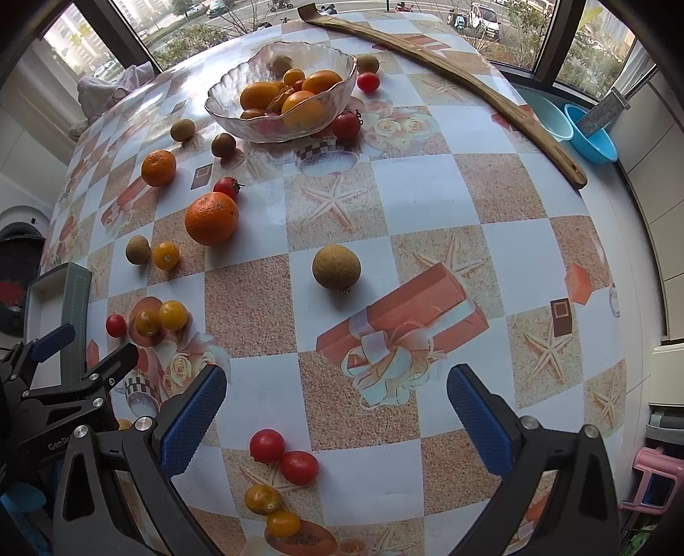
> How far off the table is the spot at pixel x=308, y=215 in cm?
0.0 cm
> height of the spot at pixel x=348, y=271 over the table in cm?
1.7 cm
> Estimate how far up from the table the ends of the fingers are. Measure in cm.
2.1 cm
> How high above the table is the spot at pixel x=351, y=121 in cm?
1.7 cm
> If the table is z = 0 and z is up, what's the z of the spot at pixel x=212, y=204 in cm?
3.1 cm
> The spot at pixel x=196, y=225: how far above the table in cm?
3.0 cm
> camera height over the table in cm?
15.4 cm
